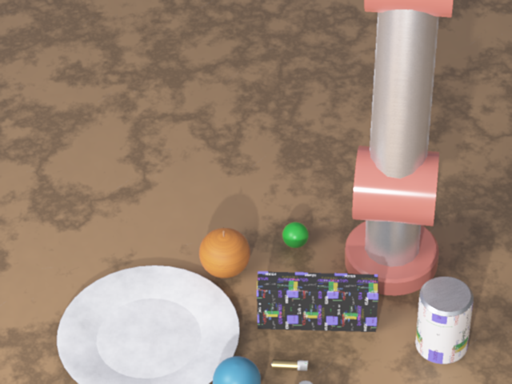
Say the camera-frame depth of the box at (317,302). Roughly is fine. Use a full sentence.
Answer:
Measured from the camera, the box at (317,302) is 2.1 m away.
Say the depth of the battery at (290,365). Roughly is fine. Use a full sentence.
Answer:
Measured from the camera, the battery at (290,365) is 2.1 m away.
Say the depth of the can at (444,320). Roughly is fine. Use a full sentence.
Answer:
Measured from the camera, the can at (444,320) is 2.0 m away.
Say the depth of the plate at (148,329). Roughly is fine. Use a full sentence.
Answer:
Measured from the camera, the plate at (148,329) is 2.1 m away.
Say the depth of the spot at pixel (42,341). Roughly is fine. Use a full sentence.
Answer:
Measured from the camera, the spot at pixel (42,341) is 2.1 m away.
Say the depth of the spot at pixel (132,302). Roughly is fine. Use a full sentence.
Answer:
Measured from the camera, the spot at pixel (132,302) is 2.2 m away.
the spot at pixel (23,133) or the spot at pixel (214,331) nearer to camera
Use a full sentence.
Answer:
The spot at pixel (23,133) and the spot at pixel (214,331) differ in depth, and the closer of them is the spot at pixel (214,331).
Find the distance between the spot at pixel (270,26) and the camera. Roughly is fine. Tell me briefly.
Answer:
The depth of the spot at pixel (270,26) is 2.6 m.
